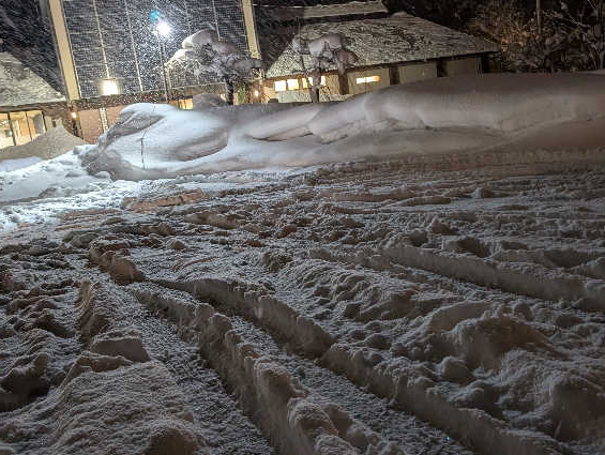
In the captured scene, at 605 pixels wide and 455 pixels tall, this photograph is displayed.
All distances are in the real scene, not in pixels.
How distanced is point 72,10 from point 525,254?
22.9 m

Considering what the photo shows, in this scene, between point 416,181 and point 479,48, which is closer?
point 416,181

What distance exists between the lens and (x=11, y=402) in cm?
228

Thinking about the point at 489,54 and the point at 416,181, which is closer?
the point at 416,181

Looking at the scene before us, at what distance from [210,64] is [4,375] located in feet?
54.3

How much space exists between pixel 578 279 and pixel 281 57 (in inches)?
892

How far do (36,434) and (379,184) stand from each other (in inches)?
204

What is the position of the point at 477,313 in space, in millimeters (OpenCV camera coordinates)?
(822, 404, 2344)

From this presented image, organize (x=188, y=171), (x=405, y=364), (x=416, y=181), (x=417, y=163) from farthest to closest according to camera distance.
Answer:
(x=188, y=171), (x=417, y=163), (x=416, y=181), (x=405, y=364)

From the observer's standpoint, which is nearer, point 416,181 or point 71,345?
point 71,345

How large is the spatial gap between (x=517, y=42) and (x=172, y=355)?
2438 cm

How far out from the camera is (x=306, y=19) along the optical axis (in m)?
25.7

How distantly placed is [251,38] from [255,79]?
2.09 m

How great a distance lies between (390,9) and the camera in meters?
30.6

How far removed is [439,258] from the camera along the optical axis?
325 centimetres

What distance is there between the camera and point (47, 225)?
7.28m

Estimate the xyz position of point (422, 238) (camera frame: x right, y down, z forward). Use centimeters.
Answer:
(89, 8, 374)

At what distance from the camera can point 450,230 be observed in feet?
12.5

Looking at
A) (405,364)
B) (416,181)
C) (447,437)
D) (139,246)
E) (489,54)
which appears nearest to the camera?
(447,437)

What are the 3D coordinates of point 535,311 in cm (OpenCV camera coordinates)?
(113, 40, 240)

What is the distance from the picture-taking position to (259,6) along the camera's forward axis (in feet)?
82.6

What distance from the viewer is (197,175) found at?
1071cm

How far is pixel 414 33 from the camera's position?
25572mm
